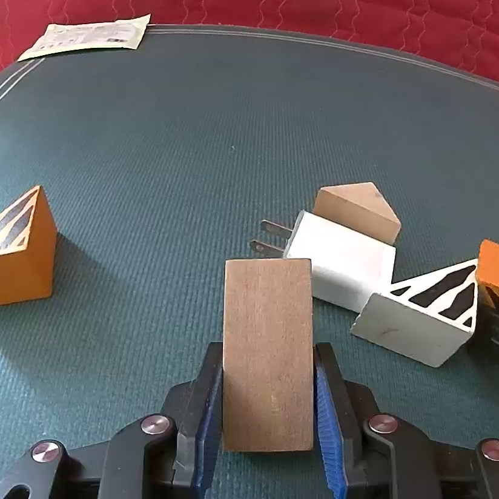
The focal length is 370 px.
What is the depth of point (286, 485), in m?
0.104
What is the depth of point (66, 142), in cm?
20.9
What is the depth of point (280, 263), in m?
0.115
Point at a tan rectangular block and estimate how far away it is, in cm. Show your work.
Position in the image: (269, 395)
Edges: (223, 355), (312, 355)
Size in pixels = 312 - 223 = 89 px
Physical size ~ 2.6 cm
Distance = focal length * physical size / size in pixels = 370 * 2.6 / 89 = 10.8 cm
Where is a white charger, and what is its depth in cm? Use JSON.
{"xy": [350, 263], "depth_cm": 14.2}
